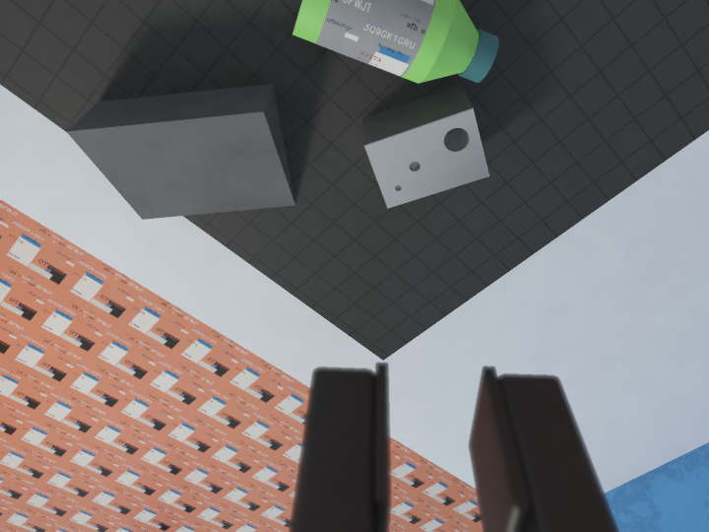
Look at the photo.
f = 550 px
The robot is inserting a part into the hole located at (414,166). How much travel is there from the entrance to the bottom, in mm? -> around 6 millimeters
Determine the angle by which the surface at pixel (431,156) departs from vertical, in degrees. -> around 90°
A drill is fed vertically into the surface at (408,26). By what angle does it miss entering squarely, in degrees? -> around 11°
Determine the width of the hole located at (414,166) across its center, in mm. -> around 8 millimeters
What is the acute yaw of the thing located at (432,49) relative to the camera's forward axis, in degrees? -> around 68°
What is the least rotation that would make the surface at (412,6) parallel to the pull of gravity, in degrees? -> around 57°
